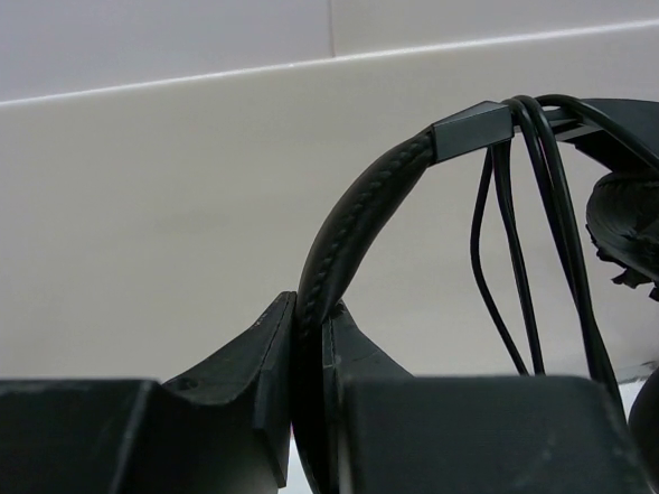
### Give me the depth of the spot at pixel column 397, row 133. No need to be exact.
Approx. 44 centimeters

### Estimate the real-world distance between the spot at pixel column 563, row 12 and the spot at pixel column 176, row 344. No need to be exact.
Approx. 56 centimeters

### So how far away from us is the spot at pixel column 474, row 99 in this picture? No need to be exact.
Approx. 43 centimeters

